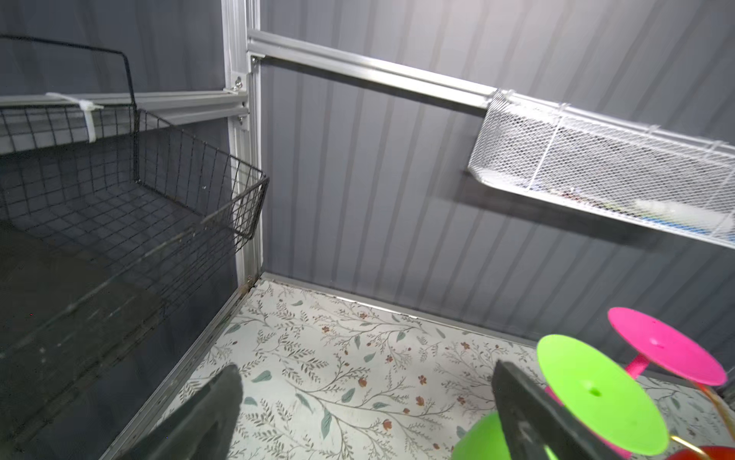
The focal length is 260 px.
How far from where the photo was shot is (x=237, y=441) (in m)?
0.362

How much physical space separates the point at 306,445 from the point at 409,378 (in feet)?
0.675

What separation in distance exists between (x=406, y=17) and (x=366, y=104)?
134 mm

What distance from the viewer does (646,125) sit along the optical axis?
16.25 inches

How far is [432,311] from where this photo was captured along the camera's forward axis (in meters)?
0.666

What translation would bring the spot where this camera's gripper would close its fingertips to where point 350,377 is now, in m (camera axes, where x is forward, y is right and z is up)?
(0.377, -0.032, -0.200)

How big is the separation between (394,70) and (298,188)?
290 millimetres

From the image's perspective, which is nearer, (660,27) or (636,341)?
(636,341)

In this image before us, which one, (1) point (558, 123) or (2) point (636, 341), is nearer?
(2) point (636, 341)

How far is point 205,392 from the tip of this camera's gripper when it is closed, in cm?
5.1

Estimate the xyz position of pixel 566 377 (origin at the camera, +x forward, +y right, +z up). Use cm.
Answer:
(17.9, 13.9, -9.6)

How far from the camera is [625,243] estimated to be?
1.697 ft

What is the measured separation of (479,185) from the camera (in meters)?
0.508

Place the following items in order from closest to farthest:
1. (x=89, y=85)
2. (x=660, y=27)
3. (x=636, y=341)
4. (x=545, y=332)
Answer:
(x=636, y=341) → (x=89, y=85) → (x=660, y=27) → (x=545, y=332)

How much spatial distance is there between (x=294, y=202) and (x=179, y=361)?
353mm

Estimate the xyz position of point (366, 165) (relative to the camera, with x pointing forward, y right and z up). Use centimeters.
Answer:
(52.1, -0.2, 12.3)

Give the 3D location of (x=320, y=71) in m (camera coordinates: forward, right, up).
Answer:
(0.458, -0.083, 0.265)

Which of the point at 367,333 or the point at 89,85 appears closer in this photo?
the point at 89,85

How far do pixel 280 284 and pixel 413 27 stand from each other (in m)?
0.560

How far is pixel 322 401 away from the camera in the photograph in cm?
42.6

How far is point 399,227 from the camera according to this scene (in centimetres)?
57.3

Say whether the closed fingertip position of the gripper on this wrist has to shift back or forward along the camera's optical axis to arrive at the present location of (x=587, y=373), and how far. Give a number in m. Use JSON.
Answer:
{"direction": "forward", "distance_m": 0.091}

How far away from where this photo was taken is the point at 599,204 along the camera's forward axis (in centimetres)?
37.2

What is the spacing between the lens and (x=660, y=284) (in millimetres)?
544

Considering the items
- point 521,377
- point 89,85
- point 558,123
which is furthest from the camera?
point 558,123

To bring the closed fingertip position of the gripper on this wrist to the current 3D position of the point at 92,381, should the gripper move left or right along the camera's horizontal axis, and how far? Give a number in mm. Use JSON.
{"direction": "left", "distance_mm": 167}

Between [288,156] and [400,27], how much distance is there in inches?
11.76
